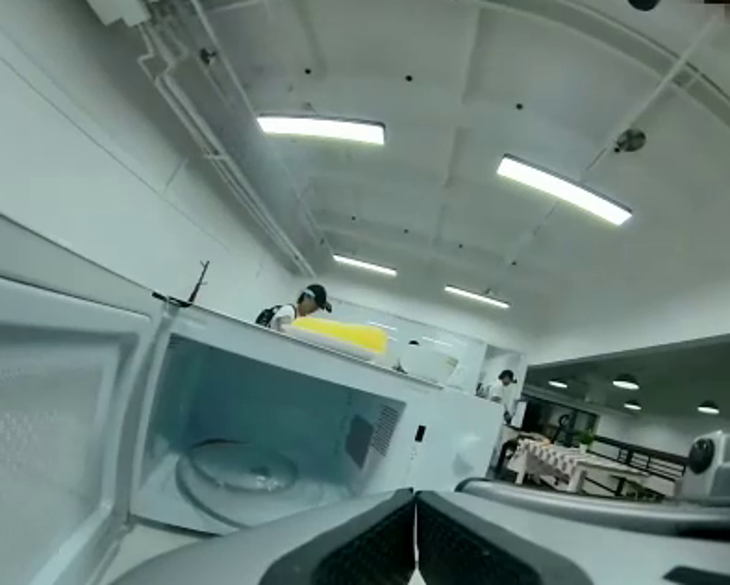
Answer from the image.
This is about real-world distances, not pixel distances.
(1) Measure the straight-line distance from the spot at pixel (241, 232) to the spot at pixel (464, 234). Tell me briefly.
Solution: roughly 335 cm
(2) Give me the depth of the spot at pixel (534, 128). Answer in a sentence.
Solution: The depth is 224 cm.
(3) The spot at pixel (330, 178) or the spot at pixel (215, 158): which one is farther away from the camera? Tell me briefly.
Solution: The spot at pixel (330, 178), by depth.
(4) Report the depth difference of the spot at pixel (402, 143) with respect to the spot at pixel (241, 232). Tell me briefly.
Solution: Roughly -123 cm.
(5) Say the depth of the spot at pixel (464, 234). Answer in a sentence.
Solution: I'd estimate 403 cm.
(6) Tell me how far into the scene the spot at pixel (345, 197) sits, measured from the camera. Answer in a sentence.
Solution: It's 430 cm away.
